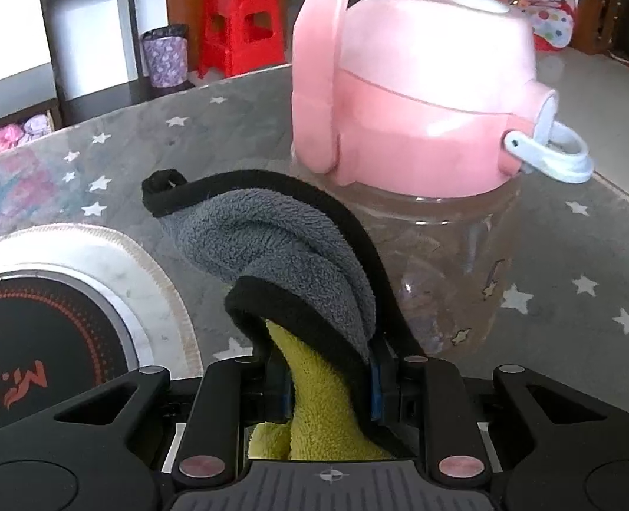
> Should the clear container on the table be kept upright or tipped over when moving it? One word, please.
Upright
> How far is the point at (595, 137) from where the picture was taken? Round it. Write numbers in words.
two hundred eight centimetres
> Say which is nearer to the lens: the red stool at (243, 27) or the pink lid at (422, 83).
the pink lid
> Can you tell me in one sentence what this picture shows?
A black gripper holds a grey and yellow cloth with black edging above a table, next to a clear container with a pink top.
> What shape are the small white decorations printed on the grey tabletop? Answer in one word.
Stars
